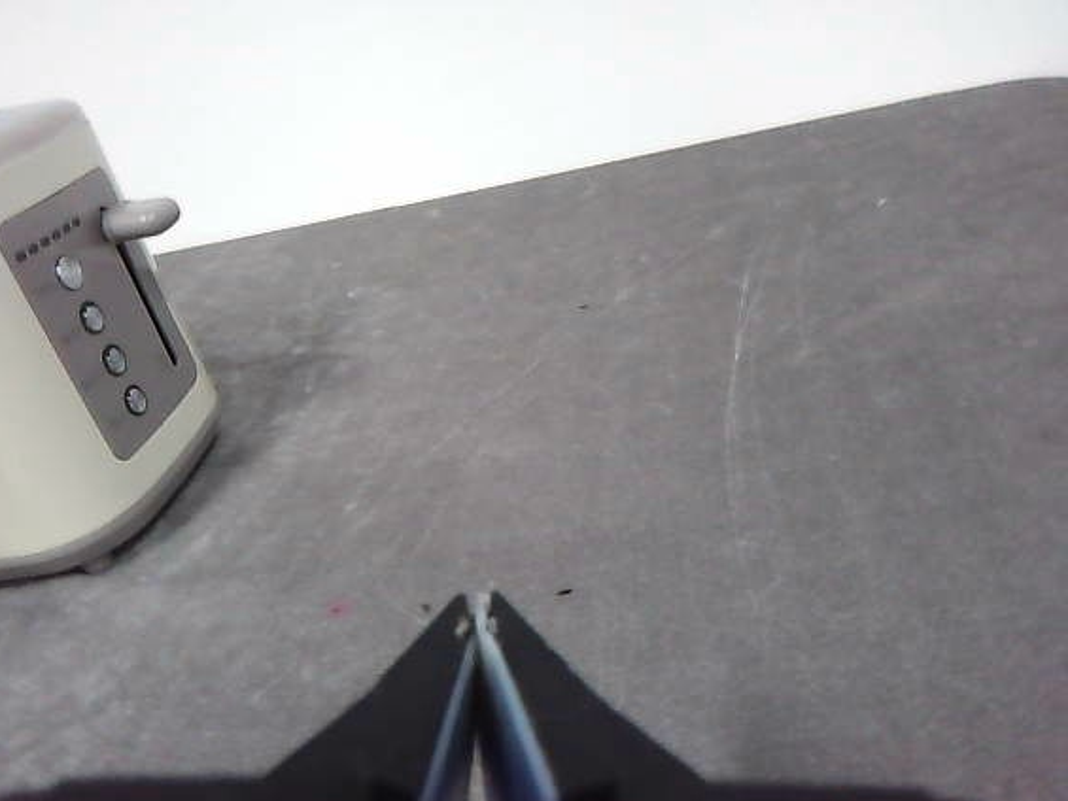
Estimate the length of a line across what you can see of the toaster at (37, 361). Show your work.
Real size ~ 20.1 cm
Opposite edges: (37, 104), (37, 573)
Size in the image = 573 - 104 = 469 px
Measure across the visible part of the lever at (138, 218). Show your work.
Real size ~ 3.2 cm
Opposite edges: (103, 226), (179, 209)
Size in the image = sqrt((179 - 103)**2 + (226 - 209)**2) = 78 px
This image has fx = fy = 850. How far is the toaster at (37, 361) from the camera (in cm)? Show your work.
Depth = focal length * real size / size in the image = 850 * 20.1 / 469 = 36.4 cm
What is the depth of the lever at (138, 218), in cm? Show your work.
Depth = focal length * real size / size in the image = 850 * 3.2 / 78 = 34.9 cm
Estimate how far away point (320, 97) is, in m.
0.711
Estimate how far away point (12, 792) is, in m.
0.291
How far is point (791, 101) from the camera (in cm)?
68.1
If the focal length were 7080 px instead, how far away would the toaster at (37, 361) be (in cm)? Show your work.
Depth = focal length * real size / size in the image = 7080 * 20.1 / 469 = 303.4 cm
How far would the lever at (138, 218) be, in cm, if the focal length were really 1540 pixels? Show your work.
Depth = focal length * real size / size in the image = 1540 * 3.2 / 78 = 63.2 cm
